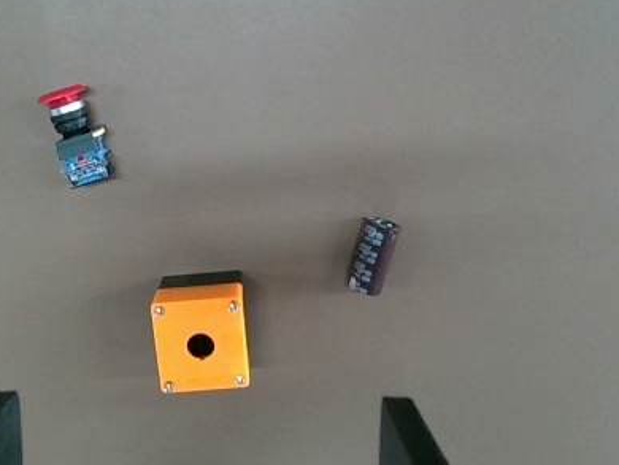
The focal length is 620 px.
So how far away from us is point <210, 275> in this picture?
Approx. 21.0 inches

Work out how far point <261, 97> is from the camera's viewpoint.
Approx. 19.6 inches

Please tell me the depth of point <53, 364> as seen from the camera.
Approx. 21.6 inches

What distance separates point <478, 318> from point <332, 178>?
Approx. 7.3 inches

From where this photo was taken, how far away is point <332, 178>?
Approx. 20.6 inches

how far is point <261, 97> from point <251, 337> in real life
Approx. 8.4 inches

